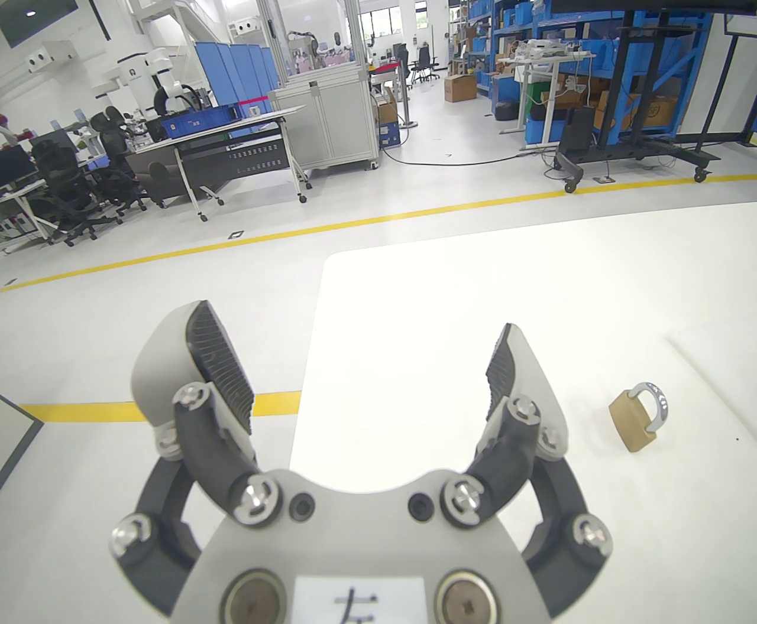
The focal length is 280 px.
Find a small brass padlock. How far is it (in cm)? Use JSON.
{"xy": [631, 421], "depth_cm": 23.0}
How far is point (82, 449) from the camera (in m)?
1.10
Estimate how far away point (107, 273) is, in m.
2.31
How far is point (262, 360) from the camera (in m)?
1.30
